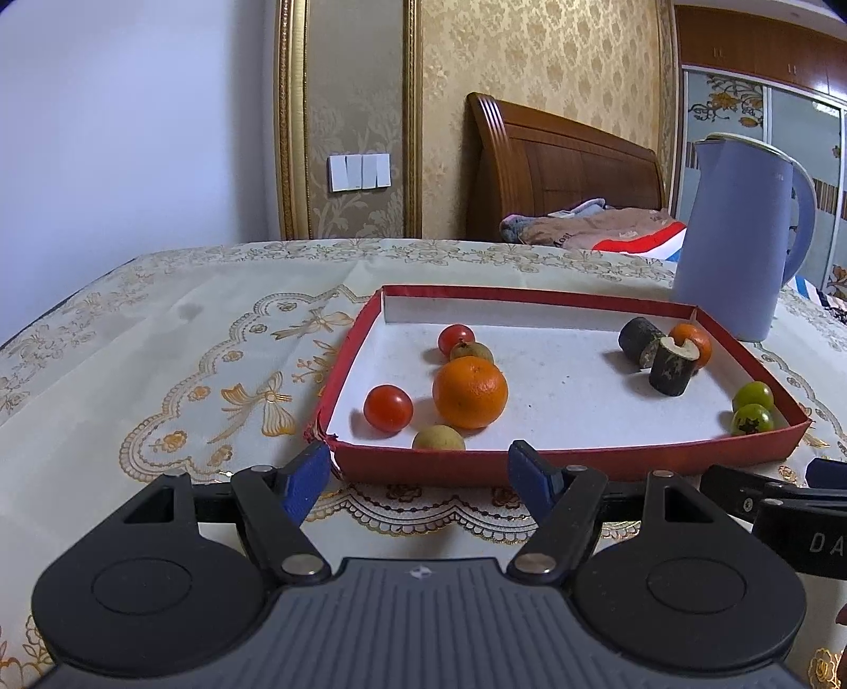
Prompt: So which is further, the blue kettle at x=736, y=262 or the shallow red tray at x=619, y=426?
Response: The blue kettle

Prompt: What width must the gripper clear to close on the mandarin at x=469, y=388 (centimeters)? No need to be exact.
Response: 4 centimeters

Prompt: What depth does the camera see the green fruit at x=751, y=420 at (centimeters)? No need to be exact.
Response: 19 centimeters

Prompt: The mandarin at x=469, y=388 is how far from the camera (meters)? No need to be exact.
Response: 0.22 meters

